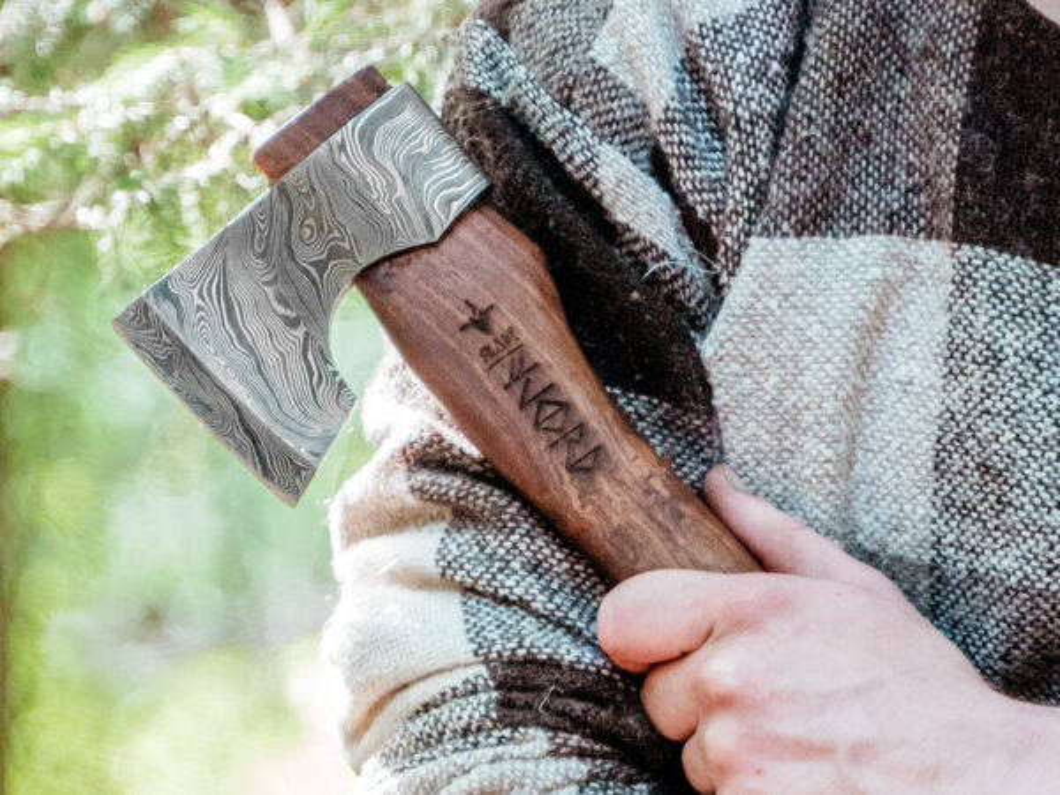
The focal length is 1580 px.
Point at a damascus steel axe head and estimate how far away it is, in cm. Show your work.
Location: (295, 287)
Edge pixels: (200, 417), (426, 106)
Size in pixels = sqrt((426 - 200)^2 + (417 - 106)^2) = 384 px
Real size ≈ 13.5 cm
Depth = focal length * real size / size in pixels = 1580 * 13.5 / 384 = 55.5 cm
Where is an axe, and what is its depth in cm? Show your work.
Location: (428, 306)
Edge pixels: (237, 216), (757, 566)
Size in pixels = sqrt((757 - 237)^2 + (566 - 216)^2) = 627 px
Real size ≈ 21.9 cm
Depth = focal length * real size / size in pixels = 1580 * 21.9 / 627 = 55.2 cm
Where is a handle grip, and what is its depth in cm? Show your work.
Location: (523, 377)
Edge pixels: (304, 112), (682, 567)
Size in pixels = sqrt((682 - 304)^2 + (567 - 112)^2) = 592 px
Real size ≈ 20.7 cm
Depth = focal length * real size / size in pixels = 1580 * 20.7 / 592 = 55.2 cm
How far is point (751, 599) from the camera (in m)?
0.522
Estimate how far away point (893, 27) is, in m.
0.591
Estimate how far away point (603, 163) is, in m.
0.584
